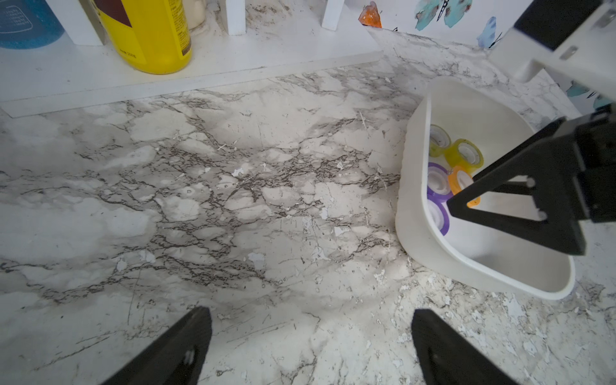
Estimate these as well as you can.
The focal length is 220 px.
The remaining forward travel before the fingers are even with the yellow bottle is 171 mm.
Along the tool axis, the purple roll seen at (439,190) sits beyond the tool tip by 181 mm.
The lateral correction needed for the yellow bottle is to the left.
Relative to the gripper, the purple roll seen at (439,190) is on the right.
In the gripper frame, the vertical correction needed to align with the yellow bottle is 127 mm up.
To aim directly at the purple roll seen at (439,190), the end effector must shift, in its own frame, down.
